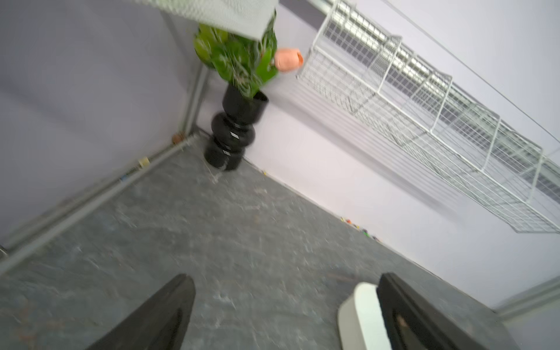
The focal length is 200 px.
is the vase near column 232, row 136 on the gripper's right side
no
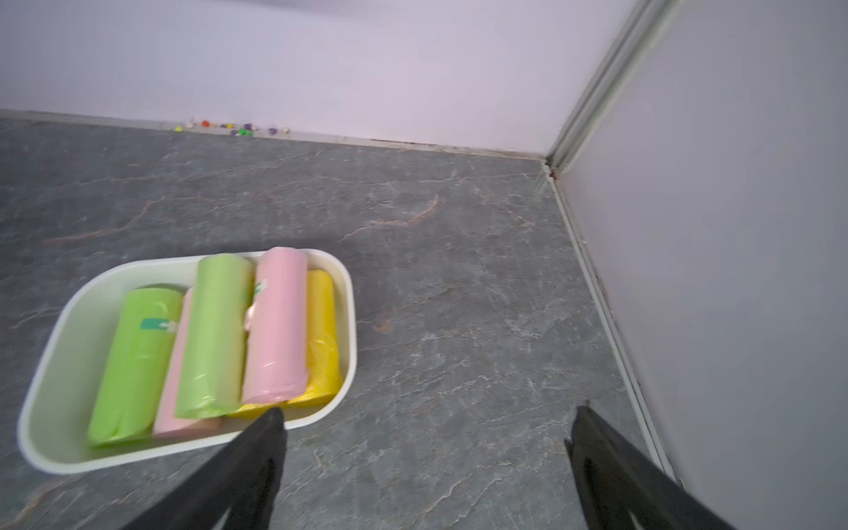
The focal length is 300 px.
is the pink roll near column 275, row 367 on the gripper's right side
no
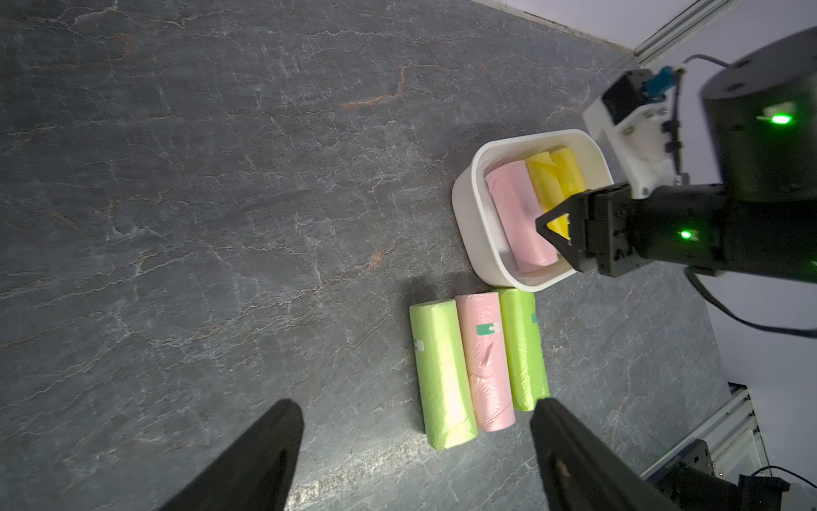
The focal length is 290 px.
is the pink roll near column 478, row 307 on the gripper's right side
yes
